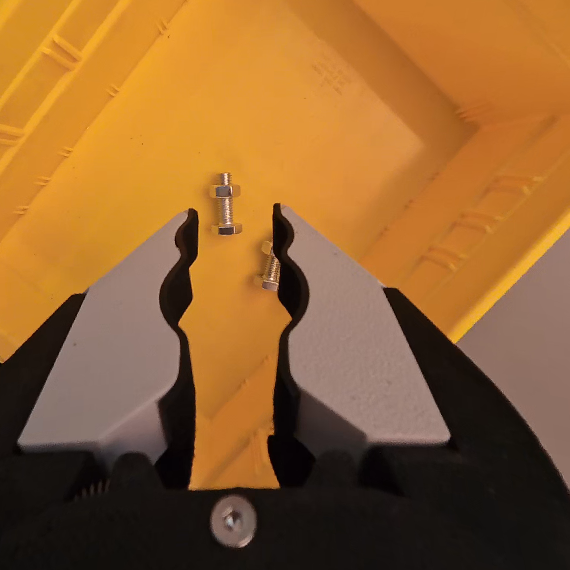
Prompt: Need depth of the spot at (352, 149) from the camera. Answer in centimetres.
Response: About 24.6 cm from the camera.

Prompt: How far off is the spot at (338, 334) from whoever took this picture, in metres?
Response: It's 0.086 m away.

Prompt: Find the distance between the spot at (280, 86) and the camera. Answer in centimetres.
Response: Depth: 22.8 cm.

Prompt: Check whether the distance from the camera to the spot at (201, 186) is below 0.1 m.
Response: No.

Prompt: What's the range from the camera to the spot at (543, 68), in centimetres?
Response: It's about 18.4 cm away.

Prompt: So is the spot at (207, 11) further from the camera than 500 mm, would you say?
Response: No.

